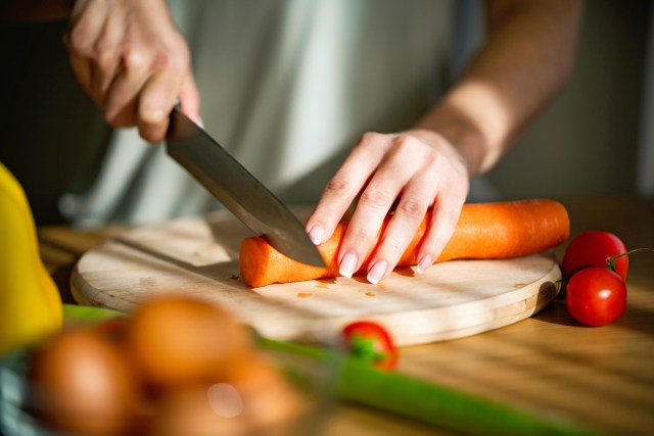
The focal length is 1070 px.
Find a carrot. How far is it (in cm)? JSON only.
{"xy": [464, 242], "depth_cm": 68.0}
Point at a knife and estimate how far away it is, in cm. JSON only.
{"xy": [239, 190], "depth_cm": 64.4}
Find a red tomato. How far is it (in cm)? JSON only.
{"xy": [594, 252], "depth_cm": 66.2}
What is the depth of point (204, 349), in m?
0.425
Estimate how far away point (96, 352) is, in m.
0.426
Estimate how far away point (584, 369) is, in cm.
54.6
